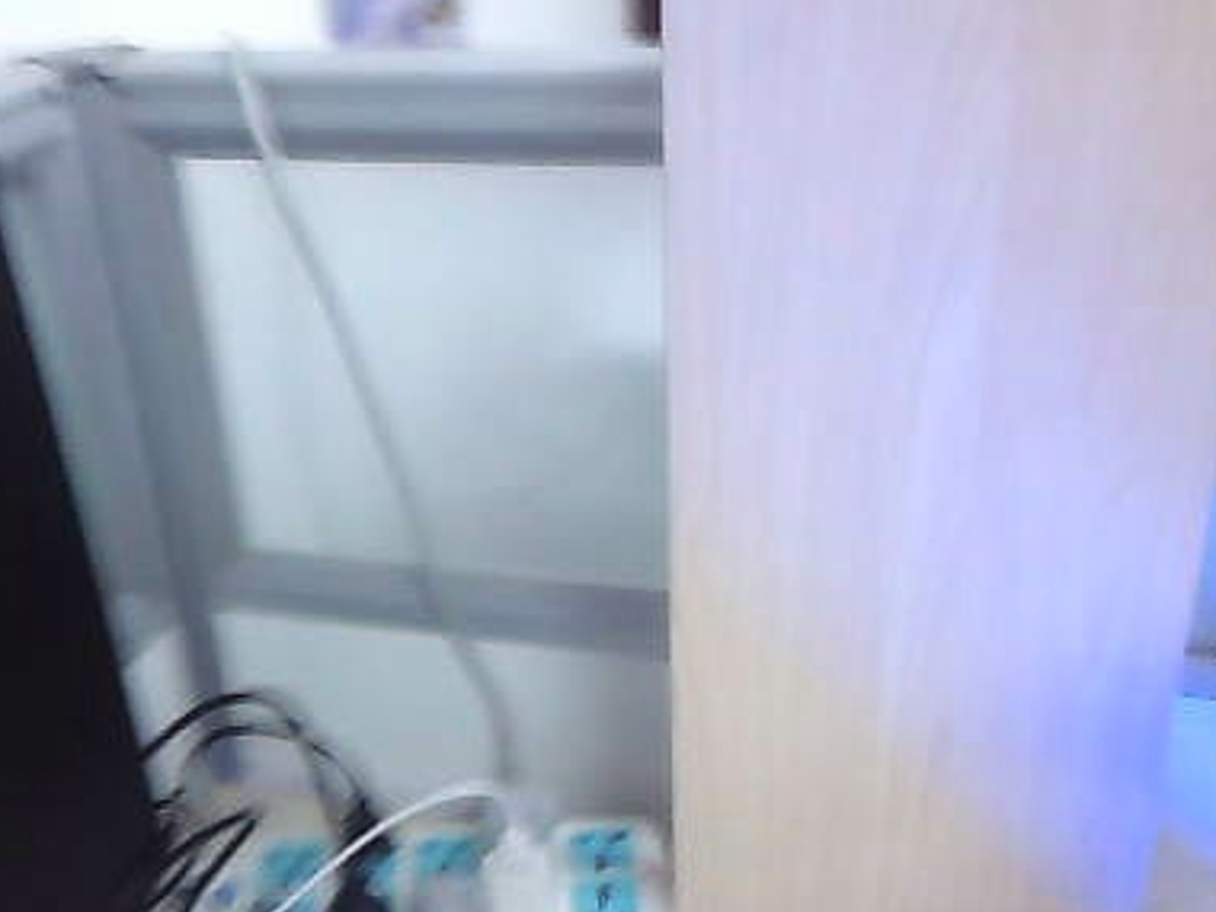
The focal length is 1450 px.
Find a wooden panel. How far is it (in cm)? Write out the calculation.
Location: (948, 456)
Endpoints: (670, 478), (1214, 478)
Span in pixels = 1214 - 670 = 544 px
Actual span ~ 19.9 cm
Depth = focal length * actual span / span in pixels = 1450 * 19.9 / 544 = 53.0 cm
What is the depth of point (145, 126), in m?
0.72
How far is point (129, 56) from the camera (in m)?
0.72
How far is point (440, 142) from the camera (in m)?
0.69
